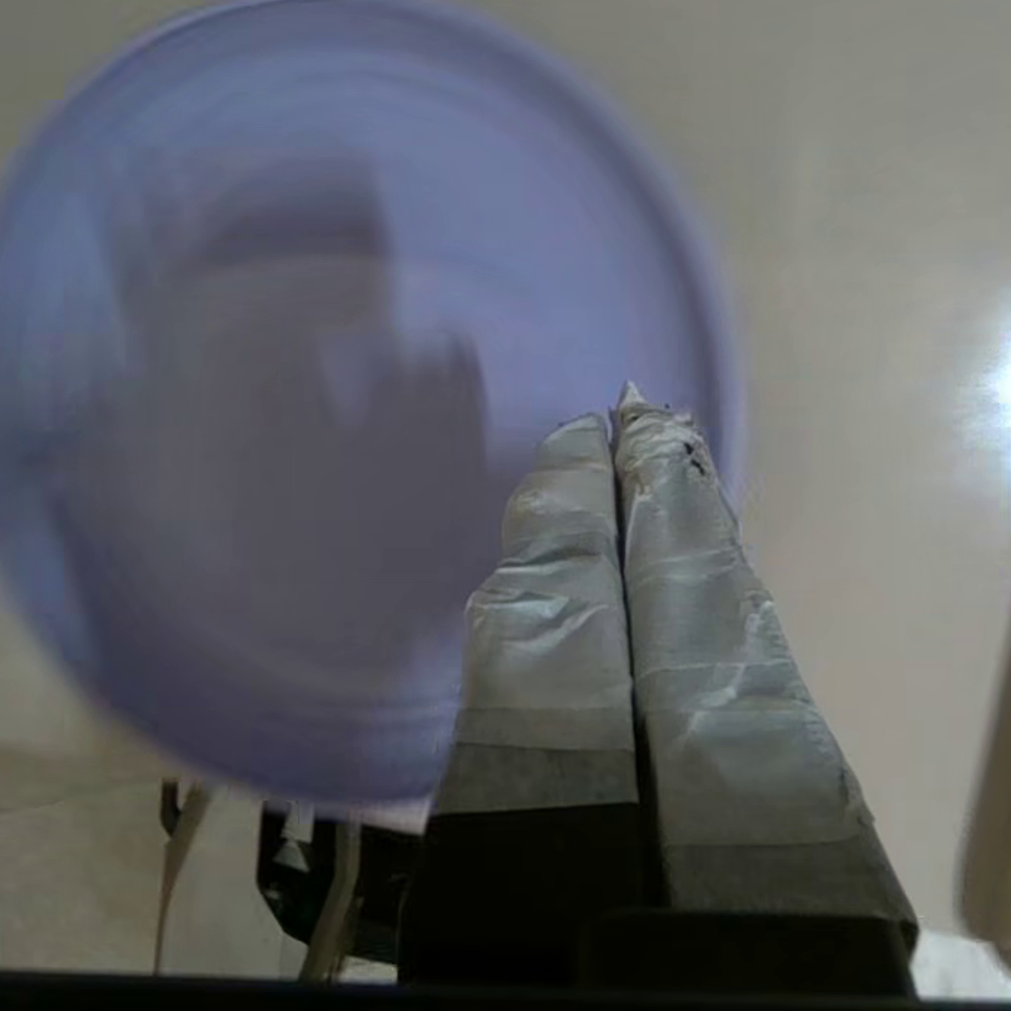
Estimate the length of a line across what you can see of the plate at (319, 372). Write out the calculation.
Actual size ≈ 19.9 cm
Endpoints: (58, 657), (582, 87)
Size in pixels = √((582 − 58)² + (657 − 87)²) = 774 px
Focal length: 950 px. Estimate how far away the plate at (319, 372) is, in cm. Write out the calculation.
Distance = focal length × actual size ÷ size in pixels = 950 × 19.9 ÷ 774 = 24.4 cm
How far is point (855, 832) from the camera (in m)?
0.07
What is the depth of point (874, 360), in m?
0.22
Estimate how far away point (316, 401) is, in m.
0.24
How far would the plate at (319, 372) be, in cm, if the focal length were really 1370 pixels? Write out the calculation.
Distance = focal length × actual size ÷ size in pixels = 1370 × 19.9 ÷ 774 = 35.2 cm
